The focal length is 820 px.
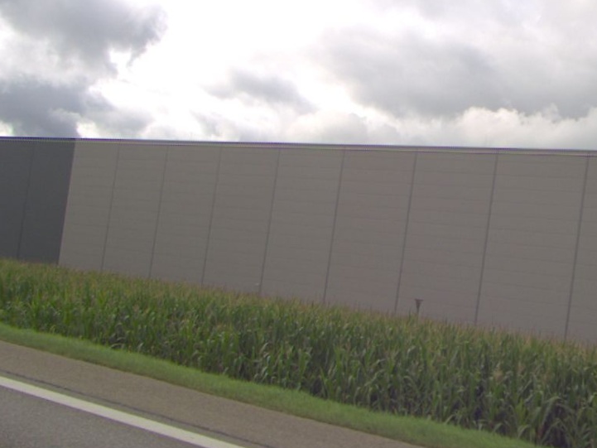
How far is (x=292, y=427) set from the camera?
332 inches

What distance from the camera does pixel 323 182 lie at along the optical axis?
7275 cm

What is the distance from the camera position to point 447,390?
14.7 metres

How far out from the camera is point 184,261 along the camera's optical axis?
82072 millimetres

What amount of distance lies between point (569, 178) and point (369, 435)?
5336 centimetres

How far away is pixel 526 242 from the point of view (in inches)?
2342

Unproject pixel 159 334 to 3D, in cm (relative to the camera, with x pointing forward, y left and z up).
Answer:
(2030, 329, -259)

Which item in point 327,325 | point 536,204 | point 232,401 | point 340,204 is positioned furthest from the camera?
point 340,204

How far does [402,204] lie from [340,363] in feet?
170

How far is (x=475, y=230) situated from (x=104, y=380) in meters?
54.6

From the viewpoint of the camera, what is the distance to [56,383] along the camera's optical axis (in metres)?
9.40

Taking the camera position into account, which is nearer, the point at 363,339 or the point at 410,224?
the point at 363,339

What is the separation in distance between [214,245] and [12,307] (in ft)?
181

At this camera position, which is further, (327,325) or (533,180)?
(533,180)

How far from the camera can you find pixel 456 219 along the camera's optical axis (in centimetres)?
6348

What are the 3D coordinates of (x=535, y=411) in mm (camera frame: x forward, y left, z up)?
(12968, -3906, -2989)

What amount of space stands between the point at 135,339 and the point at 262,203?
56899 millimetres

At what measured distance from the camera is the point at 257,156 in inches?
3066

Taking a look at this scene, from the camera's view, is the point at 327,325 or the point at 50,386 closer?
the point at 50,386

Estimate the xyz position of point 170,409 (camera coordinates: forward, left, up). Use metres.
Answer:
(8.47, 1.28, -1.81)

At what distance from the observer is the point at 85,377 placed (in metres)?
10.3

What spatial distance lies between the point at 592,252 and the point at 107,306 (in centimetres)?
4220

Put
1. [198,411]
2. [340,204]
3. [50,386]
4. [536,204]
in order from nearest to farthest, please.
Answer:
[198,411] → [50,386] → [536,204] → [340,204]
